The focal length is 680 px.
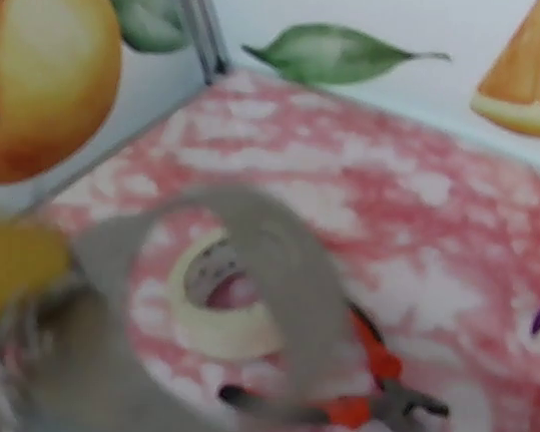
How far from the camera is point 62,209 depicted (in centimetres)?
67.7

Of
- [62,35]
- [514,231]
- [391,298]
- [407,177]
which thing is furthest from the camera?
[62,35]

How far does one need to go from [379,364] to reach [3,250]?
1.058 ft

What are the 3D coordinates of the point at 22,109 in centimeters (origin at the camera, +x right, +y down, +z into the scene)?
(-27.9, -12.7, 73.0)

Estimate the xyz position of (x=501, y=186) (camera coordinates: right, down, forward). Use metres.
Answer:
(0.217, -0.030, 0.585)

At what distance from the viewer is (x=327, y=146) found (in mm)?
676

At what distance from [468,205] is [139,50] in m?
0.466

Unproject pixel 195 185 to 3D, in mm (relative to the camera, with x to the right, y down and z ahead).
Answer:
(-73, -30, 665)

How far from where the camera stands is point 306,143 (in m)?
0.689

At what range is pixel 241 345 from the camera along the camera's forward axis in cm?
46.8

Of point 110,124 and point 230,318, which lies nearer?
point 230,318

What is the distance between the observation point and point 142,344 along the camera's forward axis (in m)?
0.513

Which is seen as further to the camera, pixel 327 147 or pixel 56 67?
pixel 56 67

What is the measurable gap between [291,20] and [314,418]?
1.622 ft

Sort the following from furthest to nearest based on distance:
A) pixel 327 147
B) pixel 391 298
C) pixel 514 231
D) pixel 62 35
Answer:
1. pixel 62 35
2. pixel 327 147
3. pixel 514 231
4. pixel 391 298

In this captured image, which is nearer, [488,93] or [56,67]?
[488,93]

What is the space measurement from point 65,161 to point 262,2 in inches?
12.34

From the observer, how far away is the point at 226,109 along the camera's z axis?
0.767 meters

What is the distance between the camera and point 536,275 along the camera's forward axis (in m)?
0.499

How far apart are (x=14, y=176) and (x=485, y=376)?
572 millimetres

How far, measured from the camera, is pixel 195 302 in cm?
50.9

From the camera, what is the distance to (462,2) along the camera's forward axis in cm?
58.5

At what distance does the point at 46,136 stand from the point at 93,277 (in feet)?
2.006
